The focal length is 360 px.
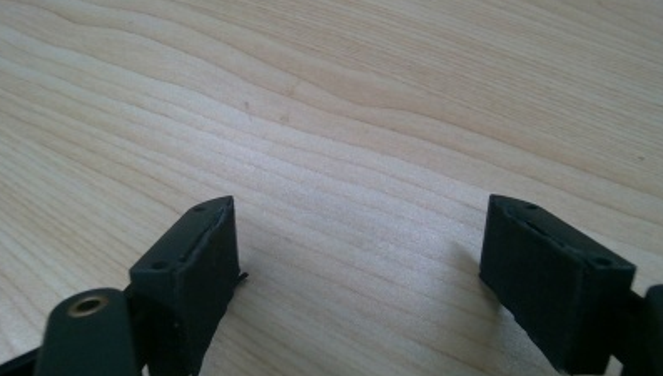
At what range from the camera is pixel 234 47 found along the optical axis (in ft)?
0.507

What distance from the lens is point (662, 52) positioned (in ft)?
0.514

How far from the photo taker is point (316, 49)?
0.155m

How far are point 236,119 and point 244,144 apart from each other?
0.012 metres

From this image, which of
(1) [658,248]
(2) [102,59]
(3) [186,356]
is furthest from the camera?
(2) [102,59]

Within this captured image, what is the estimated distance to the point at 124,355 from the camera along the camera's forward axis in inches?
1.91

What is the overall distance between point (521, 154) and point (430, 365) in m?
0.079

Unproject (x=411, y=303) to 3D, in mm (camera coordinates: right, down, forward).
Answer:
(23, 32, 102)

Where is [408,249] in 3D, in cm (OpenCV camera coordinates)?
(2.3, 1.9, 11.0)

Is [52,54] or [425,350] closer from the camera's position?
[425,350]

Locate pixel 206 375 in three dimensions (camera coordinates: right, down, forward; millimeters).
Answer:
(-32, 48, 92)

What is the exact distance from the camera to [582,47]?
15.8cm

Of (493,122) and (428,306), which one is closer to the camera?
(428,306)

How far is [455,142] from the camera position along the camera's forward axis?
13.0cm

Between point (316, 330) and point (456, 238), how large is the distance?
0.050m

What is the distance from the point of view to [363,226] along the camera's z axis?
11.3 centimetres

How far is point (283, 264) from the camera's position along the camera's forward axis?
10.7cm

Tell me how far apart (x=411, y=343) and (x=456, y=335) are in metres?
0.013

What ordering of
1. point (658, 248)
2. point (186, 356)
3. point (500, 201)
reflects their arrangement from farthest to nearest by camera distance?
point (658, 248), point (500, 201), point (186, 356)

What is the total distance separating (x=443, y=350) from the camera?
0.095m

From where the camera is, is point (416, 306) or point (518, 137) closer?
point (416, 306)

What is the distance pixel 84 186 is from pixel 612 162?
18.1cm

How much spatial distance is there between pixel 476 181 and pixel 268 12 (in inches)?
4.71
